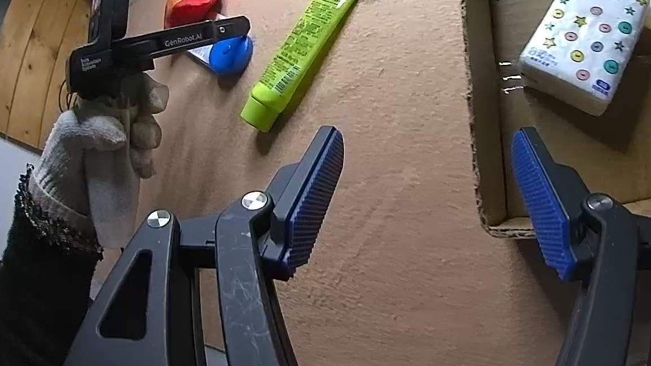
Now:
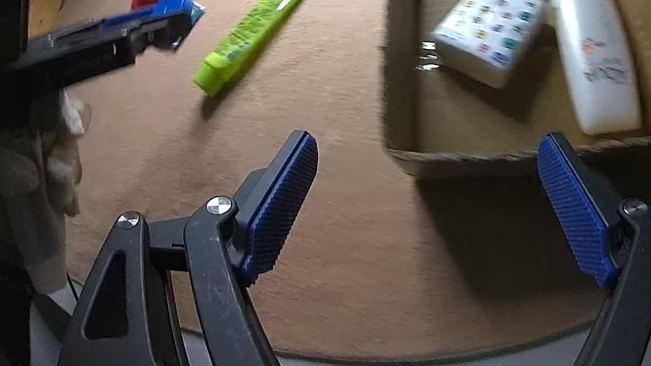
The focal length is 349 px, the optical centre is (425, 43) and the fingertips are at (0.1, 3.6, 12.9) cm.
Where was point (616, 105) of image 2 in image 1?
out of view
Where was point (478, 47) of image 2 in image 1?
[577, 74]
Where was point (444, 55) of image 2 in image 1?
[533, 79]
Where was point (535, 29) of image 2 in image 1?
[635, 39]
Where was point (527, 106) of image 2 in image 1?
[629, 133]
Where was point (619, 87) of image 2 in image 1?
out of view
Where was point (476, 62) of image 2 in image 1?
[575, 91]
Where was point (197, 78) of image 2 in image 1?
[245, 115]
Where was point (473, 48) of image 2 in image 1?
[570, 75]
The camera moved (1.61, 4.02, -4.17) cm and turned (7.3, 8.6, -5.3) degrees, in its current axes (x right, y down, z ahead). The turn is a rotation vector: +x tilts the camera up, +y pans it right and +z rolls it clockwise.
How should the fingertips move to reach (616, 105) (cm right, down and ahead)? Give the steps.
Same point in image 1: out of view, so can't triangulate
Depth by eye ≈ 17.8 cm
Right of the camera ≈ 11.0 cm
Down from the camera ≈ 3.6 cm
Offset = (right, down, depth) - fingertips = (11.0, 3.6, 17.8) - (0.1, 3.6, 12.9) = (10.9, 0.0, 4.9) cm
Between the fingers? no
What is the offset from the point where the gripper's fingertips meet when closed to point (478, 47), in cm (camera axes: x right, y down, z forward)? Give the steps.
Same point in image 1: (577, 74)
Lens distortion: small
Corrected for the turn = (577, 74) rotated by (-7.3, -8.6, 5.3) degrees = (515, 128)
Disparity in y = 128 - 47 = 81 px
Pixels from centre = 128 - 43 = 85 px
Depth = (focal length * move down - pixels from centre * move ahead) / disparity = (349 * 4.02 - 85 * (-4.17)) / 81 = (1402.98 - (-354.45)) / 81 = 1757.43 / 81 = 21.7 cm
Right of the camera = (x - centre x) * depth / focal length = (478 - 425) * 21.7 / 349 = 3.3 cm
Down from the camera = (y - centre y) * depth / focal length = (47 - 43) * 21.7 / 349 = 0.2 cm
Offset = (right, down, depth) - fingertips = (3.3, 0.2, 21.7) - (0.1, 3.6, 12.9) = (3.2, -3.4, 8.8) cm
Between the fingers? no
